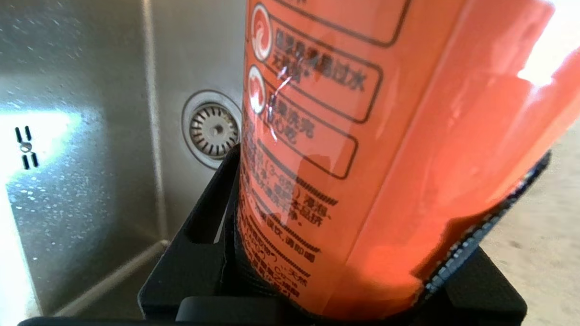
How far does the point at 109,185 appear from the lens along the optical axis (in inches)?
17.65

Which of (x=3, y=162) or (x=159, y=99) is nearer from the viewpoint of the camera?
(x=3, y=162)

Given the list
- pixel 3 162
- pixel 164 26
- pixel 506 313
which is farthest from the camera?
pixel 164 26

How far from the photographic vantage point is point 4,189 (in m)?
0.331

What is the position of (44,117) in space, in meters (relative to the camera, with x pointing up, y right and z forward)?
(0.052, -0.280, 0.349)

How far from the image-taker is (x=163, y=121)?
472 mm

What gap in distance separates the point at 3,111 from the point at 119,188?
18.1 centimetres

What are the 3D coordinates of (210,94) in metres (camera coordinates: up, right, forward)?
(0.094, -0.109, 0.428)

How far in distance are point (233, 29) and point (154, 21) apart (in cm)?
12.6

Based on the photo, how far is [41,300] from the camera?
39.5cm

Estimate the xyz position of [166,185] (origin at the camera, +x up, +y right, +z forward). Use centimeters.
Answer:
(-3.8, -20.4, 51.1)

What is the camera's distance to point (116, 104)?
42.6 centimetres

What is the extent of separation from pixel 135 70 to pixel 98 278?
31.6cm

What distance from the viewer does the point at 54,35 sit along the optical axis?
33.8 cm

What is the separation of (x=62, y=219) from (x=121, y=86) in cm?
19.2

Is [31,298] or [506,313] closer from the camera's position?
[506,313]

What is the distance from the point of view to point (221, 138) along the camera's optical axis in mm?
443

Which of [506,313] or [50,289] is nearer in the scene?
[506,313]

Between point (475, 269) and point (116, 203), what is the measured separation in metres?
0.498

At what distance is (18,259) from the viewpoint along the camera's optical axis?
360 mm

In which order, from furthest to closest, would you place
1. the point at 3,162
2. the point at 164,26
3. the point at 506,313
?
the point at 164,26
the point at 3,162
the point at 506,313

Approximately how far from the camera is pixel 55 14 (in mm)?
334

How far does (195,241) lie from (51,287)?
456 millimetres
